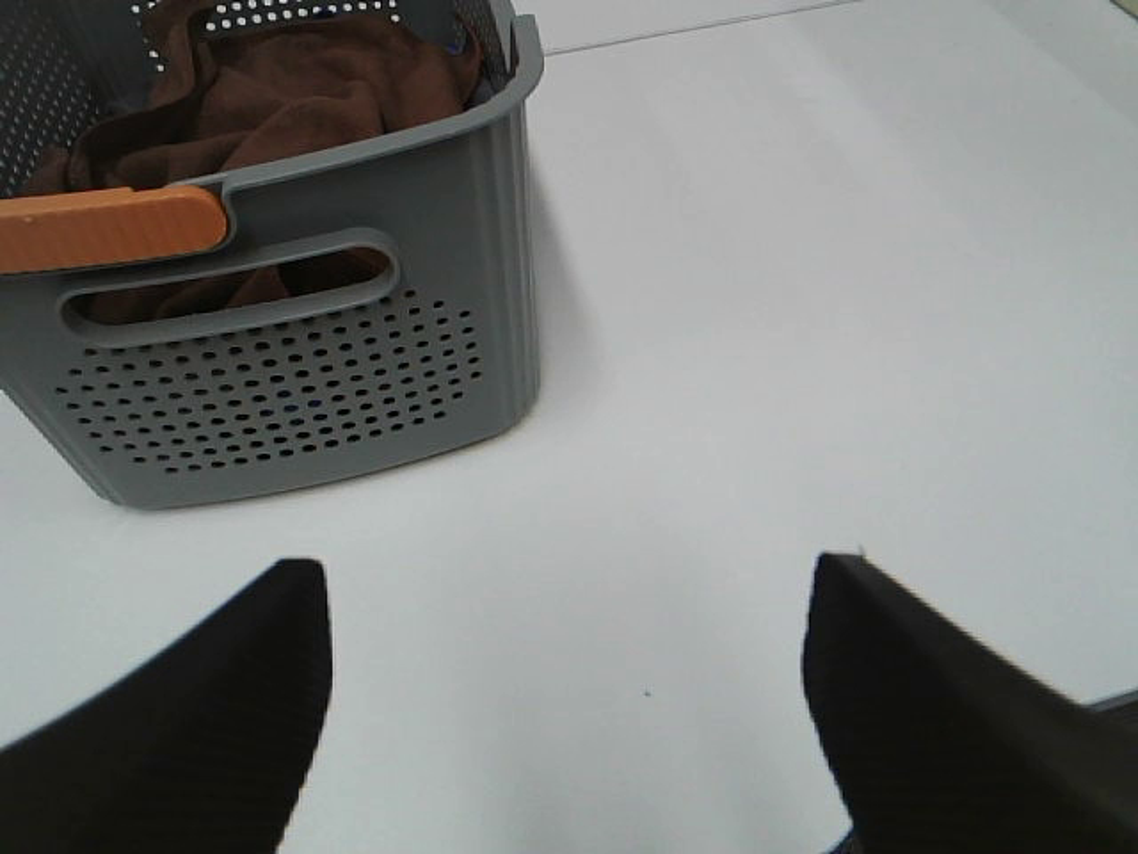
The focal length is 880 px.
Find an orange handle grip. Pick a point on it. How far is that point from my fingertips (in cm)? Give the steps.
Where the fingertips would meet: at (565, 618), depth ≈ 12.1 cm
Orange handle grip: at (109, 226), depth ≈ 28.4 cm
Ahead = object depth − fingertip depth = 28.4 − 12.1 = 16.3 cm
Right of the fingertips ≈ -14.6 cm
Down from the fingertips ≈ -8.3 cm
Distance = √(ahead² + right² + down²) = √(16.3² + (-14.6)² + (-8.3)²) = 23.4 cm
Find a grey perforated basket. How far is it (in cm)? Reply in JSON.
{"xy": [304, 383], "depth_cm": 37.8}
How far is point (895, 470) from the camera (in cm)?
43.6
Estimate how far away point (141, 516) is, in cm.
43.9
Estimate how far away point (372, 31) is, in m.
0.558
